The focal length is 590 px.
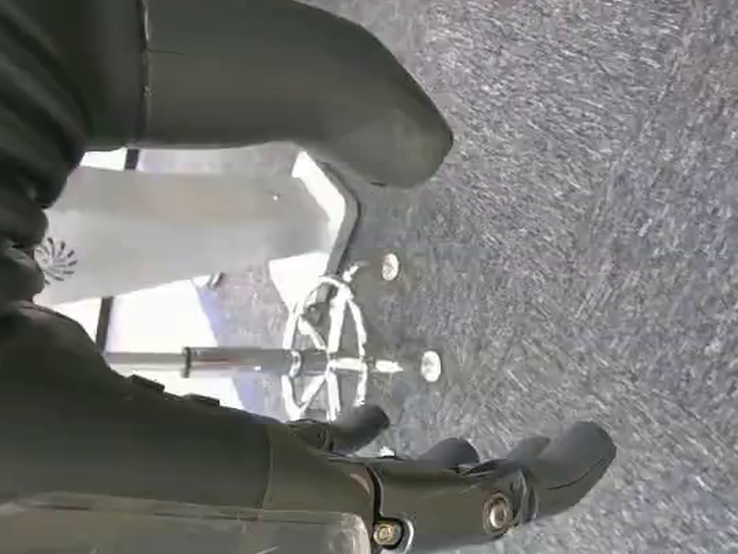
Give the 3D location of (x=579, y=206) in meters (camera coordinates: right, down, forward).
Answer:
(0.254, -0.085, 0.690)

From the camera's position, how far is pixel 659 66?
0.61 metres

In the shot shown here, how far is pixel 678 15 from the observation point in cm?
59.6

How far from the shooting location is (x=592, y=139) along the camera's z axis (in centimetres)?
68.1

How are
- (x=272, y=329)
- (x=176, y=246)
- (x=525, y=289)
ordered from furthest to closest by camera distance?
1. (x=272, y=329)
2. (x=176, y=246)
3. (x=525, y=289)

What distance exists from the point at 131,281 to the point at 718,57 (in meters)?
0.90

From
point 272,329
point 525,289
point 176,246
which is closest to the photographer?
point 525,289

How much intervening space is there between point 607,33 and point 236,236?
26.98 inches

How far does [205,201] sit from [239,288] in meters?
0.47

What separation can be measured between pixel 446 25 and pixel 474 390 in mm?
561

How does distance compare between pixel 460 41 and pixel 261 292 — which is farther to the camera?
pixel 261 292

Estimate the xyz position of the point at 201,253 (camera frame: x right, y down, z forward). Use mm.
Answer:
(-282, -40, 1061)

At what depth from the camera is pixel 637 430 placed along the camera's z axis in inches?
23.84

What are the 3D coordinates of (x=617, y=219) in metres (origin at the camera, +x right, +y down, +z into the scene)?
(0.283, -0.067, 0.645)

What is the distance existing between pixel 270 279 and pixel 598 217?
2.827ft

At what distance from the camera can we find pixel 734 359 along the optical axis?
0.52 metres

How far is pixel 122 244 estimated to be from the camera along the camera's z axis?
0.98 meters

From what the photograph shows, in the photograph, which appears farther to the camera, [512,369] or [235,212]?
[235,212]

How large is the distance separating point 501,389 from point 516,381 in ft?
0.10

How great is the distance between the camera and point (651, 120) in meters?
0.62

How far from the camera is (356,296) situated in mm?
1085

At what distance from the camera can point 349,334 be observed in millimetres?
1068
